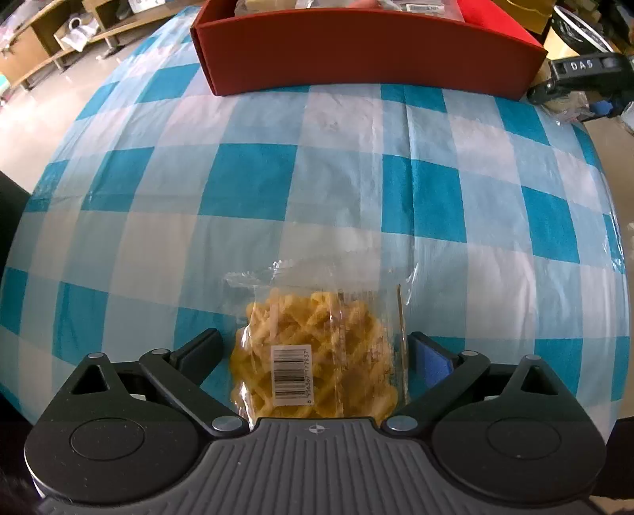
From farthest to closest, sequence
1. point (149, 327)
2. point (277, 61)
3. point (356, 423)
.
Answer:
1. point (277, 61)
2. point (149, 327)
3. point (356, 423)

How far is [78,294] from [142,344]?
0.07 meters

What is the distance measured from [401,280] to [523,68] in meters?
0.23

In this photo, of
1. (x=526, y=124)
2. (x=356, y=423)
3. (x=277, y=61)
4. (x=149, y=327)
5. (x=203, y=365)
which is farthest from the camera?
(x=526, y=124)

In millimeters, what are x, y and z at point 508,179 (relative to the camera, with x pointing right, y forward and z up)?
(141, 178, 65)

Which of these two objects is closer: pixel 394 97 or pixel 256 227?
pixel 256 227

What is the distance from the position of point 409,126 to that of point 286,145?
89 mm

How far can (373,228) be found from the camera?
16.6 cm

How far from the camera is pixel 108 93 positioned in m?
0.22

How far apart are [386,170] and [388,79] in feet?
0.30

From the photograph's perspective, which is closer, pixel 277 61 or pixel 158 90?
pixel 277 61

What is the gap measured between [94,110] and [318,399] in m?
0.34

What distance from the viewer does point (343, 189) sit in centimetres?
17.3

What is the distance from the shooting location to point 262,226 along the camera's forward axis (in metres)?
0.17

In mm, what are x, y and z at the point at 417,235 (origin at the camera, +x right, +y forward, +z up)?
(58, 164, 19)

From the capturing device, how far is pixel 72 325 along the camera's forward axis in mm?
150

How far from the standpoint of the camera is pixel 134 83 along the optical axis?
220mm

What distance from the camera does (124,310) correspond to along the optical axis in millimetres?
153

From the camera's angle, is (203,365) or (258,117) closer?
(203,365)

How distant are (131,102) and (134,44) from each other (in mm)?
979

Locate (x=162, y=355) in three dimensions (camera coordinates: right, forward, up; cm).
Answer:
(-5.7, 9.5, -3.2)

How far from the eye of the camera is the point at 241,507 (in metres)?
0.04

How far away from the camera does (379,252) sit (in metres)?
0.16
